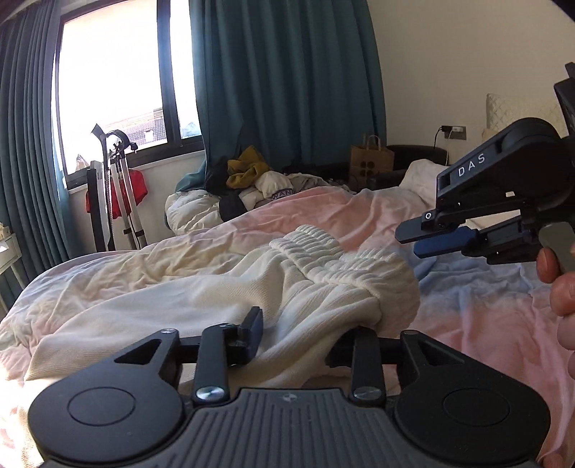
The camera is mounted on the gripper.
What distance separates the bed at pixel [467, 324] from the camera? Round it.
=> That's 26 cm.
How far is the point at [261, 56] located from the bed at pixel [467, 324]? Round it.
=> Roughly 179 cm.
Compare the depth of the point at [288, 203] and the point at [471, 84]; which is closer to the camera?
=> The point at [288, 203] sits closer.
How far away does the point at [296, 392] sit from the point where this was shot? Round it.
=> Close to 6 cm.
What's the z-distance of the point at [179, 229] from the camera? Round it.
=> It's roughly 106 cm from the lens.
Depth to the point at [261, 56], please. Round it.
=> Estimated at 138 cm.
